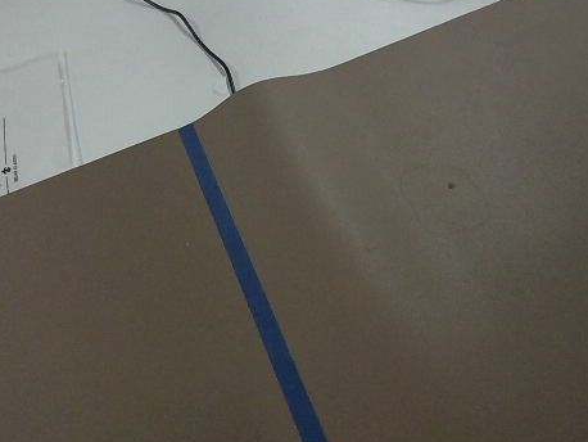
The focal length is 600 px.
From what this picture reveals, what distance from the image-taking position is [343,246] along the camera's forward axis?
313 mm

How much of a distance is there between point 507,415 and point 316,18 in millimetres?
427

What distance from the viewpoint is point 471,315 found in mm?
284

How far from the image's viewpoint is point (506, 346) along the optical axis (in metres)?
0.274

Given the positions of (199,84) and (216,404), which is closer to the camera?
(216,404)

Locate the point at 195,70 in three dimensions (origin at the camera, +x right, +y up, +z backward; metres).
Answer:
(-0.092, 0.141, -0.555)

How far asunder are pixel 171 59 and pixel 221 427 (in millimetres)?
393

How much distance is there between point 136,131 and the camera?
521mm

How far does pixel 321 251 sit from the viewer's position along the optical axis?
1.027 feet

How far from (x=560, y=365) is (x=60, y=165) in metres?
0.414

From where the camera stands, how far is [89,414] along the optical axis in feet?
0.935

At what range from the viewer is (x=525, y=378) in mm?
265

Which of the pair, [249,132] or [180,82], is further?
[180,82]

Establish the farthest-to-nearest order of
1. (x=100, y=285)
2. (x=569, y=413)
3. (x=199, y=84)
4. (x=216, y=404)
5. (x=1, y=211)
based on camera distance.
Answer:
(x=199, y=84) → (x=1, y=211) → (x=100, y=285) → (x=216, y=404) → (x=569, y=413)

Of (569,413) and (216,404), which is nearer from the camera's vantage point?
(569,413)

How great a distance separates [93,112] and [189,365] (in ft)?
1.076

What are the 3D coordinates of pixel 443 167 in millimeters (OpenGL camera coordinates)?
(84, 30, -331)

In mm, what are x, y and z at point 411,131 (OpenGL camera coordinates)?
(69, 52, -347)

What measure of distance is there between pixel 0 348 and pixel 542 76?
33.9 centimetres

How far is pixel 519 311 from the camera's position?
0.282 metres

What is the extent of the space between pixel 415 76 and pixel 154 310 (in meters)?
0.209

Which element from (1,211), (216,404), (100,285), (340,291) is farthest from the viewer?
(1,211)

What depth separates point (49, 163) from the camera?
1.678 feet
